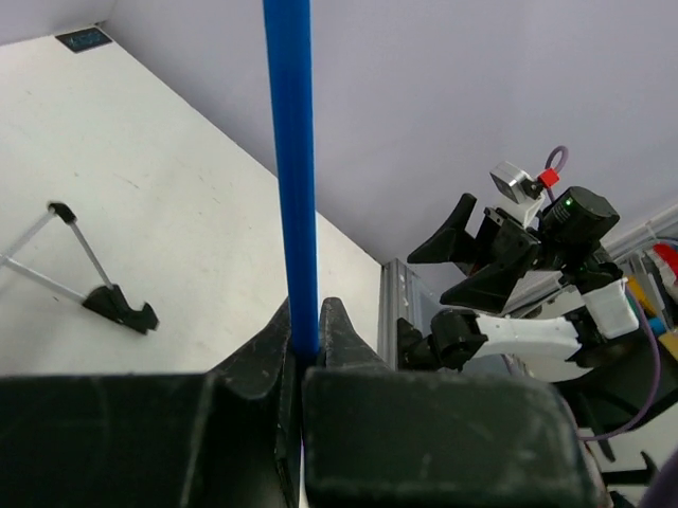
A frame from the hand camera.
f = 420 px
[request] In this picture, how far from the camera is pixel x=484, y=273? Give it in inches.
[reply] 19.2 inches
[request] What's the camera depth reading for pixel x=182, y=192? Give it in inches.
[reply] 24.2 inches
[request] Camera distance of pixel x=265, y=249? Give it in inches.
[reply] 26.6 inches
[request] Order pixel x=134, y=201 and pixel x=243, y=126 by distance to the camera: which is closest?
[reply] pixel x=134, y=201
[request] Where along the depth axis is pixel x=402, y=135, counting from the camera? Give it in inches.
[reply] 32.1 inches
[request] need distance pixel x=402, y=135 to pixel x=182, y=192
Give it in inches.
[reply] 17.1 inches
